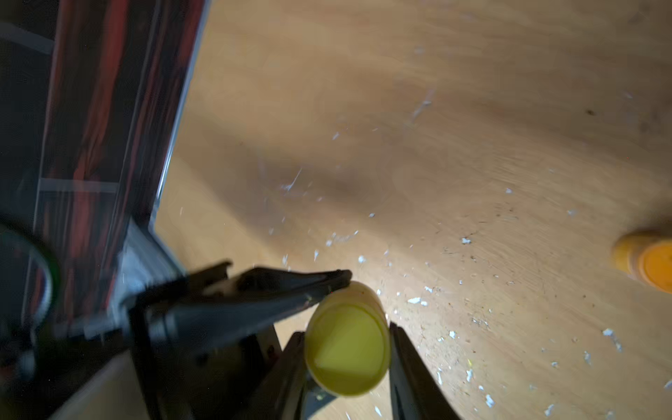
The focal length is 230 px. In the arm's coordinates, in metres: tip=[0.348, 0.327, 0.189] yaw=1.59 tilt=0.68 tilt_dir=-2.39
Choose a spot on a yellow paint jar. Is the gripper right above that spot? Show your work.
Yellow paint jar: at (348, 347)
Spot straight below the gripper: (341, 342)
Error right in the picture: about 0.008 m
Error up in the picture: about 0.003 m
Picture right, in the arm's axes = (cos(yaw), sin(yaw)) = (cos(1.59), sin(1.59)) = (-0.019, 1.000)
Picture up, in the arm's axes = (-sin(yaw), cos(yaw)) = (-1.000, -0.019)
Move = error right * picture right + error up * picture up = 0.008 * (-0.019, 1.000) + 0.003 * (-1.000, -0.019) = (-0.003, 0.008) m
New position = tip + move = (0.348, 0.327) + (-0.003, 0.008) = (0.345, 0.335) m
Length of the move = sqrt((-0.003)^2 + 0.008^2) = 0.009 m
Lined up (within 0.02 m)? 0.009 < 0.02, so yes
